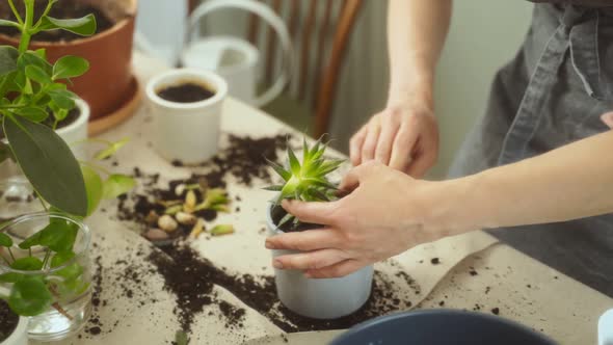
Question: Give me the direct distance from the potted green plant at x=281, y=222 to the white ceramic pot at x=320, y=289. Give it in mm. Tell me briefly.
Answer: 66 mm or so.

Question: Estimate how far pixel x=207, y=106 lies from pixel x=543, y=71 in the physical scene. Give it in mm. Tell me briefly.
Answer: About 327 mm, straight-line.

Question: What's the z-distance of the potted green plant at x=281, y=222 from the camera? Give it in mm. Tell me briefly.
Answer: Looks like 934 mm.

